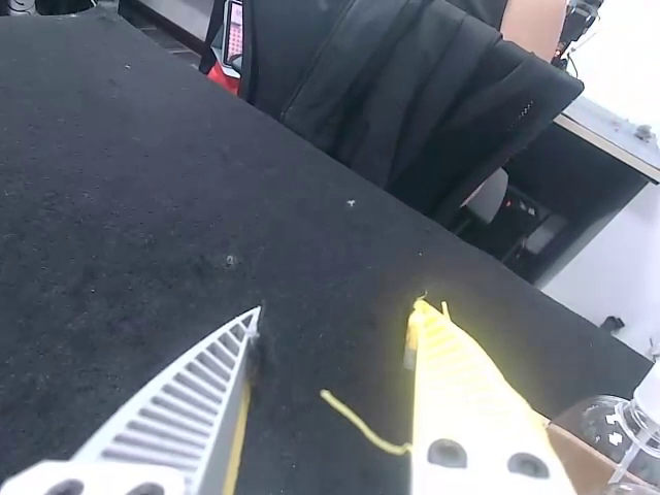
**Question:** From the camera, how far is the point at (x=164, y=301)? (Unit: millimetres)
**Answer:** 258

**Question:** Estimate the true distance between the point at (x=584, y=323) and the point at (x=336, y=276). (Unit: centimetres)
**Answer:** 25.1

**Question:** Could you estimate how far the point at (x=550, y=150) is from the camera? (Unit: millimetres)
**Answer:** 1665

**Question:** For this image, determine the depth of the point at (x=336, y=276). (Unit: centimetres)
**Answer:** 33.4

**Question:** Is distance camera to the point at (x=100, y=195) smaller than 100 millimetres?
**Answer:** No.

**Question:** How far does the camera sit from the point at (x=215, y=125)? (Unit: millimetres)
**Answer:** 428

